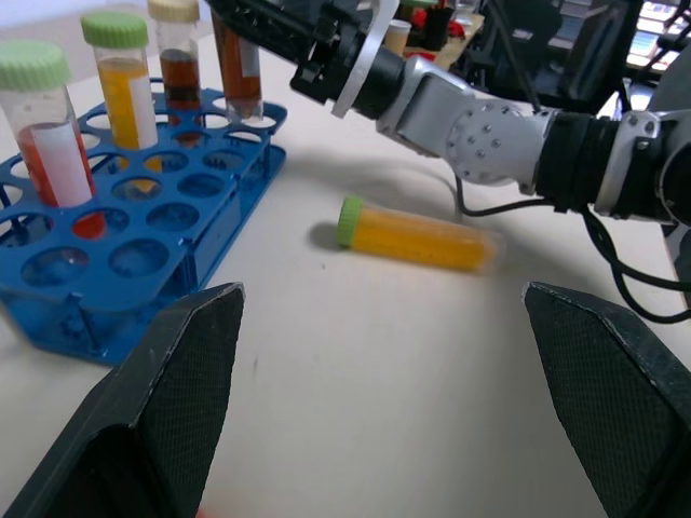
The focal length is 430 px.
Edge to edge, the yellow tube seen at (394, 234) spans 3.0cm.
The longest visible dimension of the yellow tube seen at (394, 234) is 11.3cm.
The green cap seen at (106, 29) is at a depth of 23.2cm.
